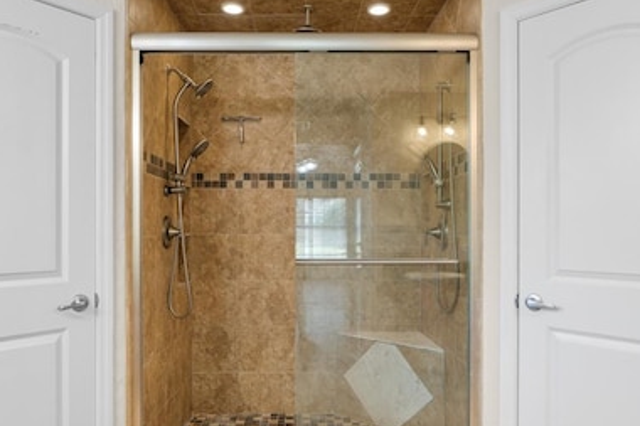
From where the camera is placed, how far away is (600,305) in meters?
1.83

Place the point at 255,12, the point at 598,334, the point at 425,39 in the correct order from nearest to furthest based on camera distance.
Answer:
the point at 598,334, the point at 425,39, the point at 255,12

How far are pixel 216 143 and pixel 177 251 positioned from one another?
709mm

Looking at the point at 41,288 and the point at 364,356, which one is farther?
the point at 364,356

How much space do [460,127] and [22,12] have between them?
5.53ft

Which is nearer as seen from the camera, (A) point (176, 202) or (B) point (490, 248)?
(B) point (490, 248)

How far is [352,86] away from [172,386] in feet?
5.82

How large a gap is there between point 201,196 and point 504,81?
1.87m

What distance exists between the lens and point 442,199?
2.26 metres

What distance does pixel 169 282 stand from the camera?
281 cm

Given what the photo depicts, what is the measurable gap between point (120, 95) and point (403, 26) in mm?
1605

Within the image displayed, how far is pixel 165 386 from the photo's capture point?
8.55 ft

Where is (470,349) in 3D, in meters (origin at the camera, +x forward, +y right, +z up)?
(2.21, 0.63, -0.57)

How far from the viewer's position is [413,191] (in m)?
2.26

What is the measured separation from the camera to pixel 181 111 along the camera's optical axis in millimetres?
2914

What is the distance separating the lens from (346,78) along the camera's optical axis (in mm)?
2269

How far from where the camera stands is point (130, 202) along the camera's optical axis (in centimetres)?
216

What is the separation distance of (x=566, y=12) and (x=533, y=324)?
1139 mm

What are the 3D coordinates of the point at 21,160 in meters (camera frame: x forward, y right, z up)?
(1.81, -1.02, 0.18)

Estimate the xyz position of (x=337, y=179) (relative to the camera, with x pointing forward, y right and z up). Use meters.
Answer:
(2.26, 0.07, 0.14)

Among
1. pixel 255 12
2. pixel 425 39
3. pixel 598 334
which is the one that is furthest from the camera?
pixel 255 12

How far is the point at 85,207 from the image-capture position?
197 cm

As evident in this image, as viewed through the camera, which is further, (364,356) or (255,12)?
(255,12)
